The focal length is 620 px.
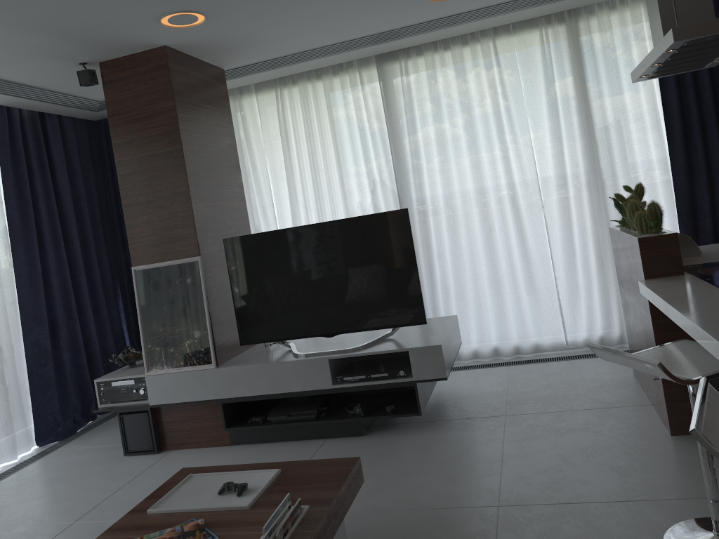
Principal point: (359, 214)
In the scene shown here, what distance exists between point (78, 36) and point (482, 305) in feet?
11.1

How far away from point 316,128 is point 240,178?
37.4 inches

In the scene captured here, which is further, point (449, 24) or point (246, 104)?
point (246, 104)

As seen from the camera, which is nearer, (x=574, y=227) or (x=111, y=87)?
(x=111, y=87)

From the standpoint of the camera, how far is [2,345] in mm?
4422

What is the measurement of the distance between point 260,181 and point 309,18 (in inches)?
74.7

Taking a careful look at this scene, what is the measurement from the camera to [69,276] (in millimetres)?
5033

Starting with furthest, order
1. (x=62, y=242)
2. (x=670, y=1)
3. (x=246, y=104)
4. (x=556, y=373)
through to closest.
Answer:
(x=246, y=104), (x=62, y=242), (x=556, y=373), (x=670, y=1)

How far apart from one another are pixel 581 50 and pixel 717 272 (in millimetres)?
2366

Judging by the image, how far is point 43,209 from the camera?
491cm

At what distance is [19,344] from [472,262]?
3.46 metres

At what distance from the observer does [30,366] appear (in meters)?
4.58

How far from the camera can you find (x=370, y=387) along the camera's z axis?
358 centimetres

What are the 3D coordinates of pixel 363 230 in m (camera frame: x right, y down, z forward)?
(0.02, 0.10, 3.77)

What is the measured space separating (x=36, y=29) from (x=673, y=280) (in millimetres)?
3449

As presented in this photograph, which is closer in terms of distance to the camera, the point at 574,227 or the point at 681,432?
the point at 681,432

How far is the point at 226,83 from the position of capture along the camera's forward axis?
4.67 metres

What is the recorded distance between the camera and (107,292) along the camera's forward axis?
5529 mm

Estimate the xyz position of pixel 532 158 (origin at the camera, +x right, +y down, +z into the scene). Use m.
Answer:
(1.33, -0.43, 4.78)

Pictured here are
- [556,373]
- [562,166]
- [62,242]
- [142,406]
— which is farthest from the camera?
[62,242]

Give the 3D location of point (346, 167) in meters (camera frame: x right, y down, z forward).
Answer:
(-0.11, -0.39, 5.19)

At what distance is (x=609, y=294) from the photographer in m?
4.65

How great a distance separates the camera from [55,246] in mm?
4985
